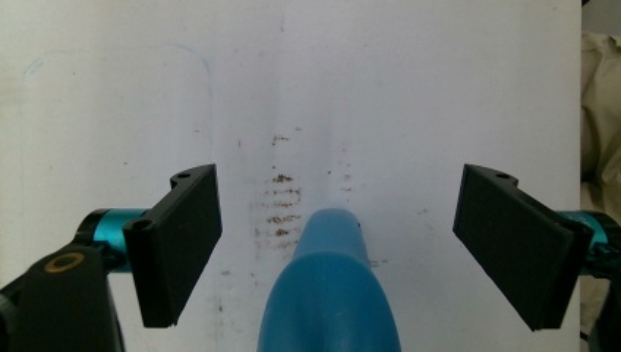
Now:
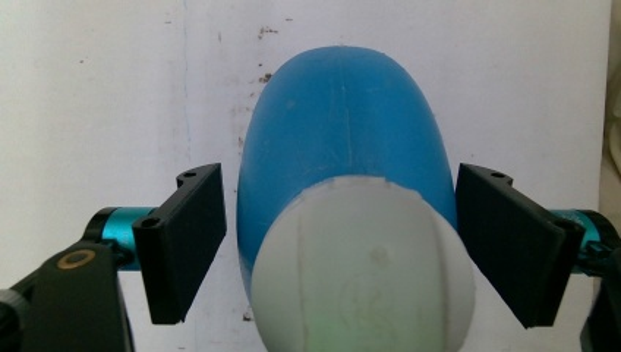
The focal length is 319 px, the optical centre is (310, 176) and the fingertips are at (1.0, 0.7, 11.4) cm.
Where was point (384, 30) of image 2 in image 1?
[380, 137]
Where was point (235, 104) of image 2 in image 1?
[252, 200]
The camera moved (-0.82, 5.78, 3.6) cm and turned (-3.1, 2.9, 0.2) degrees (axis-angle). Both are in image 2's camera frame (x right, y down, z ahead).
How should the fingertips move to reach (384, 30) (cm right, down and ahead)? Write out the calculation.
Same point in image 1: (380, 137)
Lens distortion: small
Without the rotation = (380, 137) rotated by (3.1, -2.9, -0.2) degrees = (364, 120)
Disparity in y = 120 - 30 = 90 px
Pixels from centre = 120 - 176 = -56 px
Depth = (focal length × move down - pixels from centre × move ahead) / disparity = (319 × 5.78 - (-56) × 3.6) / 90 = (1843.82 - (-201.6)) / 90 = 2045.42 / 90 = 22.7 cm
Right of the camera = (x - centre x) × depth / focal length = (384 - 310) × 22.7 / 319 = 5.3 cm
Down from the camera = (y - centre y) × depth / focal length = (30 - 176) × 22.7 / 319 = -10.4 cm
From the fingertips = (right, down, depth) - fingertips = (5.3, -10.4, 22.7) - (1.0, 0.7, 11.4) = (4.3, -11.1, 11.3) cm
Would closing now pinch that exact spot? no
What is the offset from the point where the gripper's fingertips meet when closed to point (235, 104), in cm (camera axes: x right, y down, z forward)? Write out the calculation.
Same point in image 1: (252, 200)
Lens distortion: small
Without the rotation = (252, 200) rotated by (3.1, -2.9, -0.2) degrees = (235, 183)
Disparity in y = 183 - 104 = 79 px
Pixels from centre = 183 - 176 = 7 px
Depth = (focal length × move down - pixels from centre × move ahead) / disparity = (319 × 5.78 - 7 × 3.6) / 79 = (1843.82 - 25.2) / 79 = 1818.62 / 79 = 23.0 cm
Right of the camera = (x - centre x) × depth / focal length = (235 - 310) × 23.0 / 319 = -5.4 cm
Down from the camera = (y - centre y) × depth / focal length = (104 - 176) × 23.0 / 319 = -5.2 cm
From the fingertips = (right, down, depth) - fingertips = (-5.4, -5.2, 23.0) - (1.0, 0.7, 11.4) = (-6.4, -5.9, 11.6) cm
Would closing now pinch that exact spot? no
